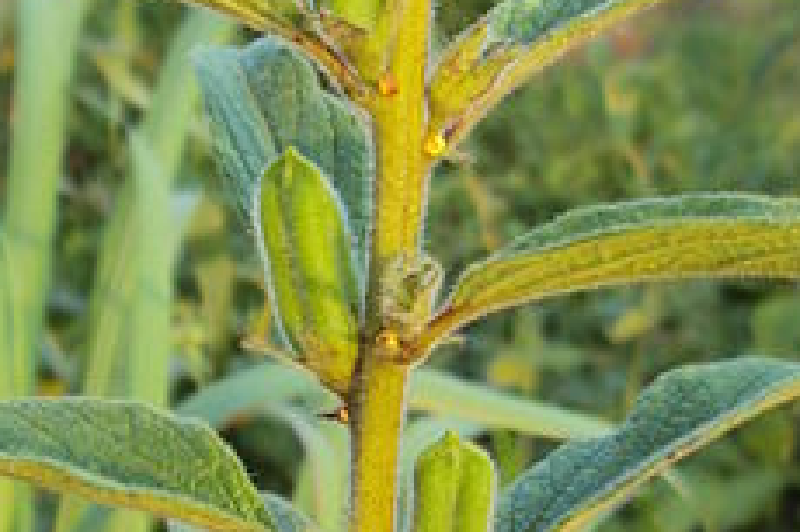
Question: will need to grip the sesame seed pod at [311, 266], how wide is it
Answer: 0.9 centimetres

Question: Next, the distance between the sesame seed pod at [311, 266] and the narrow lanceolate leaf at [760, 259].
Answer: 4.7 centimetres

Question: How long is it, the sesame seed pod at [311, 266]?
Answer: 2.6 centimetres

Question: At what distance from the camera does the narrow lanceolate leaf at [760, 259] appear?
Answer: 33.5 centimetres

